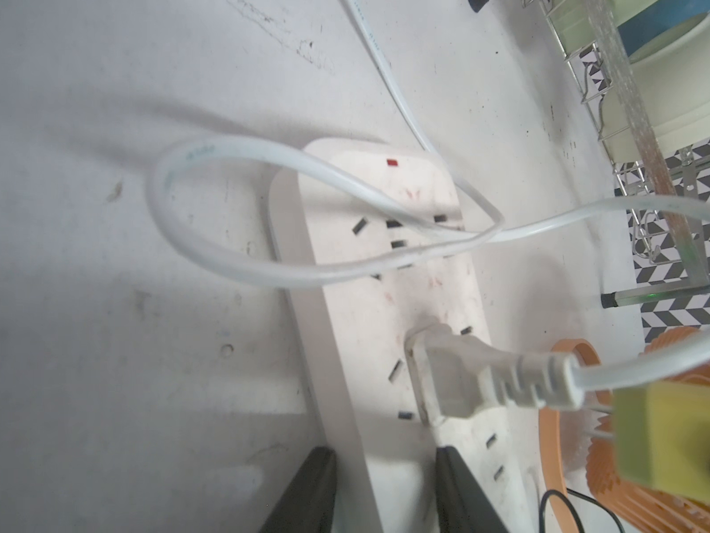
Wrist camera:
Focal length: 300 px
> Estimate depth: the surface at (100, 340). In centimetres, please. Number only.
6.9
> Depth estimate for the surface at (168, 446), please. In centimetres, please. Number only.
7.4
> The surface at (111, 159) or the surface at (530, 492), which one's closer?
surface at (111, 159)
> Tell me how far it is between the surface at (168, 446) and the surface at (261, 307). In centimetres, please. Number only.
4.0
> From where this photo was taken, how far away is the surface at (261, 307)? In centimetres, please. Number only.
9.4
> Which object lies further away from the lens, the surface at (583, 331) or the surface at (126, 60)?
surface at (583, 331)
